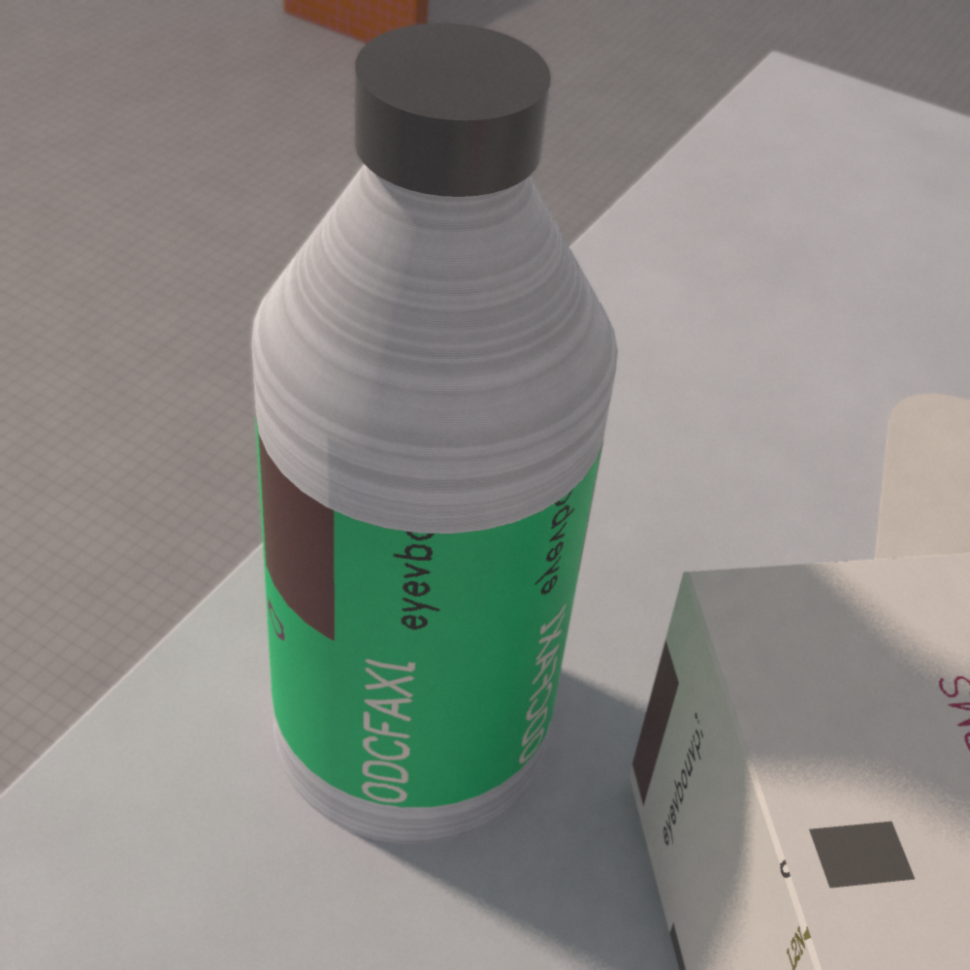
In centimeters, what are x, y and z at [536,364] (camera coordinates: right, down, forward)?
(0.9, -2.0, 22.5)

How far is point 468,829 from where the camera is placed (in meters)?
0.309

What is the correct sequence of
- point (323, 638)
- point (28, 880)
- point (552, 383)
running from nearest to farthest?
point (552, 383) → point (323, 638) → point (28, 880)

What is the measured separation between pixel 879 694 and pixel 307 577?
10.7cm

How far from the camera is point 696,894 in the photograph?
0.273 metres

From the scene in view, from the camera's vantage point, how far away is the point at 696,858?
10.69 inches

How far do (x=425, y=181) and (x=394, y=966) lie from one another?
16.7cm

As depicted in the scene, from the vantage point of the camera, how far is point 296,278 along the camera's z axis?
232 mm

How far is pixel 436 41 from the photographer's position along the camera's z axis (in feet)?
0.708

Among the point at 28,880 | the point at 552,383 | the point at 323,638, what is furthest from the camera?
the point at 28,880

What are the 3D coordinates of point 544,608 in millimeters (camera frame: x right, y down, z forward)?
(12, 24, 265)

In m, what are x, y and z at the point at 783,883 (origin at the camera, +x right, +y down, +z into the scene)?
(0.049, 0.065, 0.225)

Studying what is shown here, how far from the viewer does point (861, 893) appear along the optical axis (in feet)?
0.730

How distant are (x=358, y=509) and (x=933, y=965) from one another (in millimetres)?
118

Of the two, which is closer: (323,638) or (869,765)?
(869,765)

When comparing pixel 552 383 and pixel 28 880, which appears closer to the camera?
pixel 552 383

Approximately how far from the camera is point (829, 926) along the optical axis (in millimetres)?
218

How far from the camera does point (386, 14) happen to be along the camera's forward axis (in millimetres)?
2232

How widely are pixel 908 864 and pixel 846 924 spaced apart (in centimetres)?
1.7

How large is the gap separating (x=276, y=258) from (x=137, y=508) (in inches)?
19.23

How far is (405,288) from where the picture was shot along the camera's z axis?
0.217 metres

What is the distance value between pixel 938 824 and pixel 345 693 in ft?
0.371
